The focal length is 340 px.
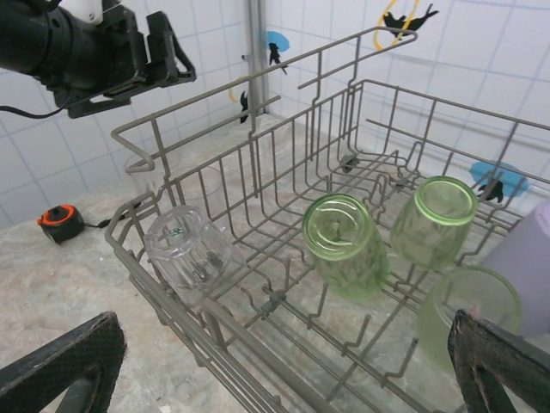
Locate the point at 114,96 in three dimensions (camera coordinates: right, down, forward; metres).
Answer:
(-0.156, -0.105, 0.318)

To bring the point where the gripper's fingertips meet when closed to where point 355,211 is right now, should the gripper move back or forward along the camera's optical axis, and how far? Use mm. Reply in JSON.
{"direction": "forward", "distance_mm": 204}

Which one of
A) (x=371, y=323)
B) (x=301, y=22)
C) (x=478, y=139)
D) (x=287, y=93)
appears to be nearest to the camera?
(x=371, y=323)

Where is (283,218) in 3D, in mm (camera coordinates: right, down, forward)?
(8, 18, 541)

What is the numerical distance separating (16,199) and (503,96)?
0.82m

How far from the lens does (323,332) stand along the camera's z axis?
35.9cm

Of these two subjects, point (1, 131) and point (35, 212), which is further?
point (35, 212)

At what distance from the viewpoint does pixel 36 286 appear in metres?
0.45

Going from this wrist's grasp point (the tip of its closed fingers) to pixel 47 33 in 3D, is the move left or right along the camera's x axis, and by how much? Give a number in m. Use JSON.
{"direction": "left", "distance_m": 0.168}

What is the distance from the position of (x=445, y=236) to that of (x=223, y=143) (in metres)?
0.51

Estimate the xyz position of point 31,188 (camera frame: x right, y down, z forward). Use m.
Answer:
(-0.438, -0.034, 0.590)

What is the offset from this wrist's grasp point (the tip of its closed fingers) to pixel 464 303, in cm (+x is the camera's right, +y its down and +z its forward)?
(14.3, 4.0, 16.6)

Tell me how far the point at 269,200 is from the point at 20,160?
425 millimetres

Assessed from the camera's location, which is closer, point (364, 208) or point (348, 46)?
point (364, 208)

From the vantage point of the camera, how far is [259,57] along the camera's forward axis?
0.80 m

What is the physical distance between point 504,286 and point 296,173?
0.42 meters

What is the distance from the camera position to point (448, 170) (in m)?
0.62

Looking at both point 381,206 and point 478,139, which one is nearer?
point 381,206

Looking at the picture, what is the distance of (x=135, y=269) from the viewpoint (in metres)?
0.27

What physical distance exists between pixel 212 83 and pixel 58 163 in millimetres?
362

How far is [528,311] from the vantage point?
318 mm

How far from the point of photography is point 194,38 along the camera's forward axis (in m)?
0.69

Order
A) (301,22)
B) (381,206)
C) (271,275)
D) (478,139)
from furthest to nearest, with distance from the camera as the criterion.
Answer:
1. (301,22)
2. (478,139)
3. (381,206)
4. (271,275)

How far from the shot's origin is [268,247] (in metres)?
0.49

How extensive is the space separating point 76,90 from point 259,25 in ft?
1.86

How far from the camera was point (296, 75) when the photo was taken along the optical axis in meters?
0.77

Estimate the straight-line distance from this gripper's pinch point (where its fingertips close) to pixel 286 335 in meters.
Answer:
0.30
